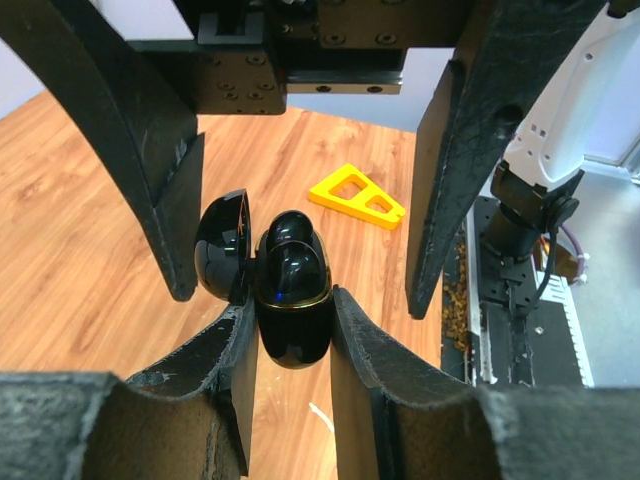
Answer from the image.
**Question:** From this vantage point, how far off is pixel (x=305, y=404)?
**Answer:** 41 cm.

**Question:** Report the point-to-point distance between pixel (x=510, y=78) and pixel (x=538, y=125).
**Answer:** 37 cm.

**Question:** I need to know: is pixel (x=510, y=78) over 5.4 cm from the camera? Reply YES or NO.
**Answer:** YES.

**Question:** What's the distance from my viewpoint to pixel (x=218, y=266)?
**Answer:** 12 cm.

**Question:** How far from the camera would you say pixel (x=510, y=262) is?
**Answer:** 57 cm.

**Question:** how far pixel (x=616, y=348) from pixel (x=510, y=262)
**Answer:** 15 cm.

